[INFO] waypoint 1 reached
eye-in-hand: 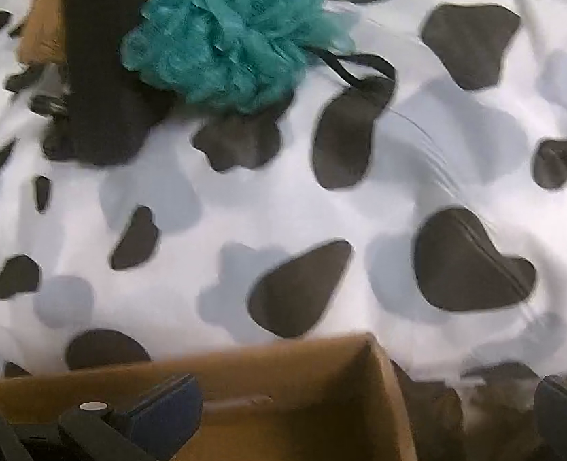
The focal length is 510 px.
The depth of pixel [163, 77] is 10.8 inches.
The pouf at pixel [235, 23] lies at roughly 10.0 inches from the camera.
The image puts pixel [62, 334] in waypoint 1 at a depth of 12.3 inches.
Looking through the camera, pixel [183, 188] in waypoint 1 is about 12.1 inches away.
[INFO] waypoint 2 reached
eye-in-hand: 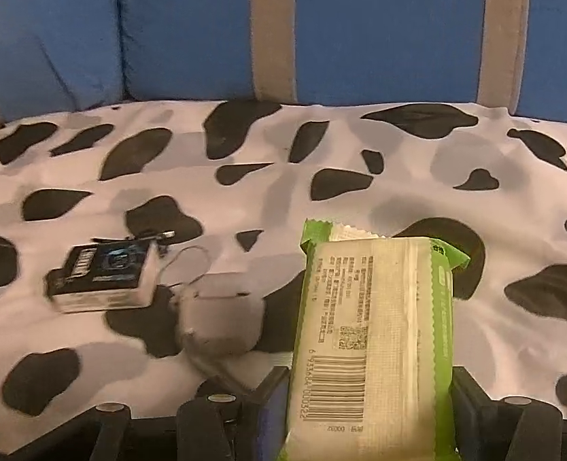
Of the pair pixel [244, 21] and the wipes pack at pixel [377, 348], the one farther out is pixel [244, 21].
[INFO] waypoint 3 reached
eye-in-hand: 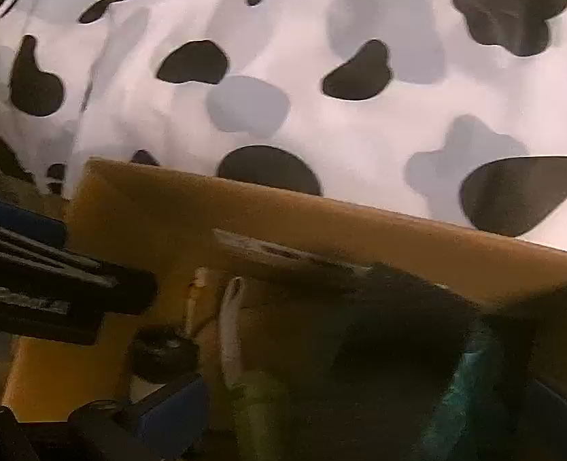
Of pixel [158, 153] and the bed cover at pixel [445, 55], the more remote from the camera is pixel [158, 153].
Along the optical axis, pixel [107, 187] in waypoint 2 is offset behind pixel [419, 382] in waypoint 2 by 12.9 inches.
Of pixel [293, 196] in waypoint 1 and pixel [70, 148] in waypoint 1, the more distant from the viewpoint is pixel [70, 148] in waypoint 1.
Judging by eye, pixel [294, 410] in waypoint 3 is 11.7 inches from the camera.
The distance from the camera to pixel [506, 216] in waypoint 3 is 9.5 inches.
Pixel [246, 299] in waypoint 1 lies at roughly 11.3 inches from the camera.
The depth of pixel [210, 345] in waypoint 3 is 13.9 inches.
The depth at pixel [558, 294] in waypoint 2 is 11.4 inches.
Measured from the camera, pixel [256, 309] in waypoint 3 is 13.8 inches away.
